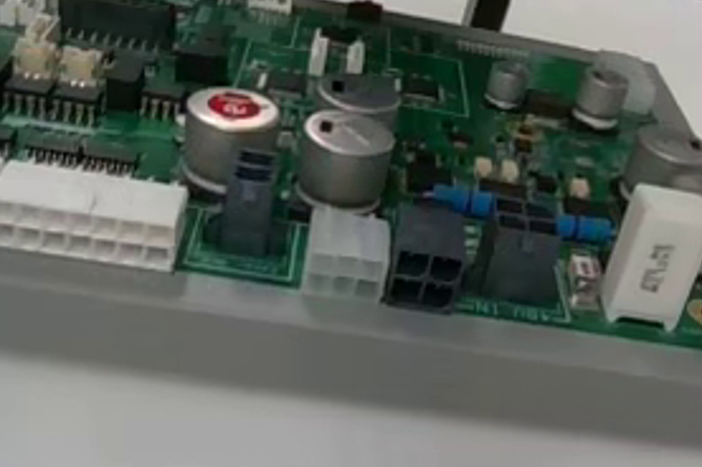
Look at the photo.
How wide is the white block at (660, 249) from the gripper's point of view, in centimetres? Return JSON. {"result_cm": 1.6}
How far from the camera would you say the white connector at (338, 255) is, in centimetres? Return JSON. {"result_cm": 17.2}
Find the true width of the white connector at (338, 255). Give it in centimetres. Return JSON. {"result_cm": 1.4}
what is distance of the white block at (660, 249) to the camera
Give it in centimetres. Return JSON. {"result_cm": 17.9}
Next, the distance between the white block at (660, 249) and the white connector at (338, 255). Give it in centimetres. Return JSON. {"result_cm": 5.8}
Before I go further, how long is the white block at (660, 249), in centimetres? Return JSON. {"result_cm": 2.5}
